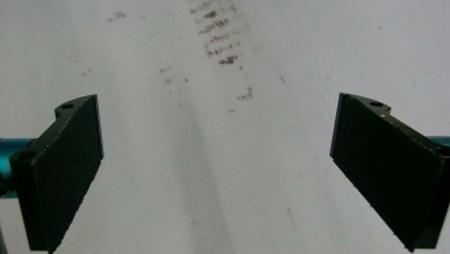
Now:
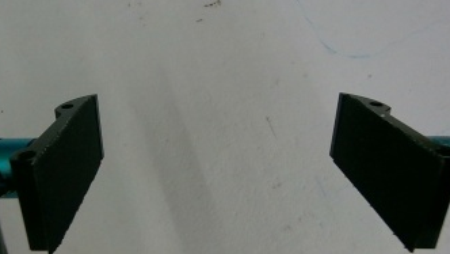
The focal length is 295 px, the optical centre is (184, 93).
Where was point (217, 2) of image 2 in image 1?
[249, 95]
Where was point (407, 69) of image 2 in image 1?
hidden
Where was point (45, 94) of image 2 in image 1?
hidden
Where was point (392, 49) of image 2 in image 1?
hidden
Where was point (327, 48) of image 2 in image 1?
hidden
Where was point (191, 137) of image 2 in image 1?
[216, 221]
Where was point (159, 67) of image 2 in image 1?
[192, 151]
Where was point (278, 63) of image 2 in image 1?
[301, 156]
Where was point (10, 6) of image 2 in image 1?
[70, 85]
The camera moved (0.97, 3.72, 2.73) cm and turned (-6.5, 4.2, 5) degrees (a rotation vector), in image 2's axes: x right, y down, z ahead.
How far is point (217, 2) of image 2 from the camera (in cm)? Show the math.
Same point in image 1: (249, 95)
Lens distortion: small
Corrected for the turn = (249, 95) rotated by (6.5, -4.2, -5) degrees = (225, 57)
Shift in y = 57 - 2 = 55 px
Pixels from centre = 57 - 93 = -36 px
Depth = (focal length * move down - pixels from centre * move ahead) / shift = (295 * 3.72 - (-36) * 2.73) / 55 = (1097.4 - (-98.28)) / 55 = 1195.68 / 55 = 21.7 cm
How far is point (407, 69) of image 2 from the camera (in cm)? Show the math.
Same point in image 1: hidden, so can't triangulate
Depth by eye ~ 21.8 cm
